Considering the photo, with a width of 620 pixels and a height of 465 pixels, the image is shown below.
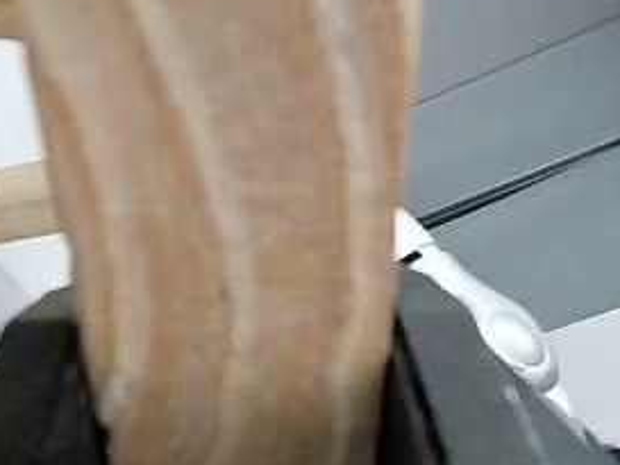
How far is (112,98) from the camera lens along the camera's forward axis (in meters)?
0.057

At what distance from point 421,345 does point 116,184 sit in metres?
0.032

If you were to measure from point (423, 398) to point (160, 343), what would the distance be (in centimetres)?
2.4

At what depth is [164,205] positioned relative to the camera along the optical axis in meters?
0.060

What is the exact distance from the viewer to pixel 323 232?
6.3cm

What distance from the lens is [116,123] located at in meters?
0.058

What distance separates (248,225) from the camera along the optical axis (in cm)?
6.2

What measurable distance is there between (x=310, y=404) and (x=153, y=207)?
0.025 m

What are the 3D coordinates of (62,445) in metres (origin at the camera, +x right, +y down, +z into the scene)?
(-0.021, 0.019, 0.057)

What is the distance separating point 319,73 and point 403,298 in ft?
0.087

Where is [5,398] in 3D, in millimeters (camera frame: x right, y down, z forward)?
(-27, 15, 57)

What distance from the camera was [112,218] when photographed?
5.9cm

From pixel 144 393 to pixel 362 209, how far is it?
0.089ft

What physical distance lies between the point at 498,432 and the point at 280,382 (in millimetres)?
19

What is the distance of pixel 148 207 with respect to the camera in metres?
0.060

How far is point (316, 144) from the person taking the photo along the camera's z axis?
6.1 centimetres

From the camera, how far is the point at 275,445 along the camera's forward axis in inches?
2.71

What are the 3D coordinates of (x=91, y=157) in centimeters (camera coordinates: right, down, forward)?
(-1.9, -0.7, 5.8)
